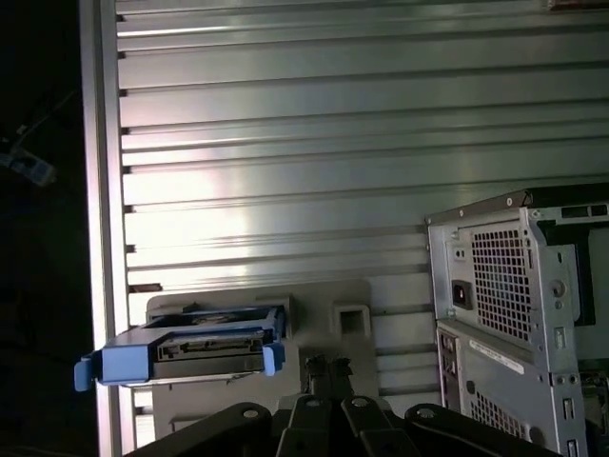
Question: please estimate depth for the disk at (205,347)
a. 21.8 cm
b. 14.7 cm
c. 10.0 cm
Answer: a. 21.8 cm

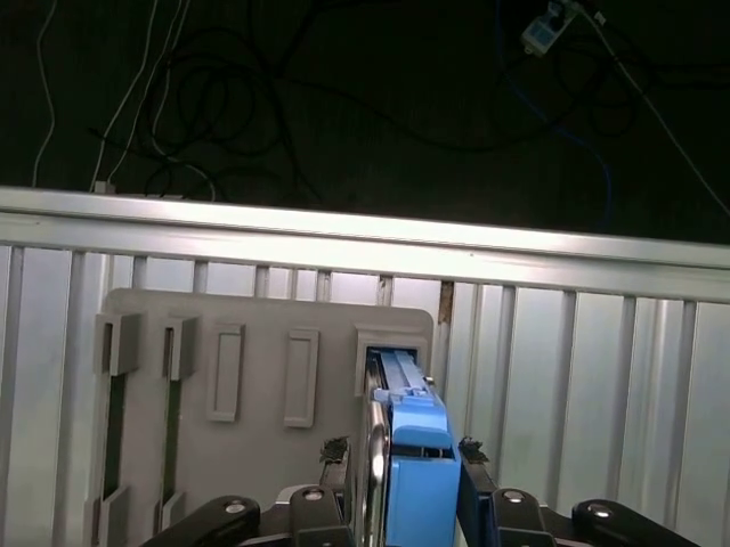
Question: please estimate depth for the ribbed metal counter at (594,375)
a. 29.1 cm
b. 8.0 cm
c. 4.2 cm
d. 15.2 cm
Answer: a. 29.1 cm

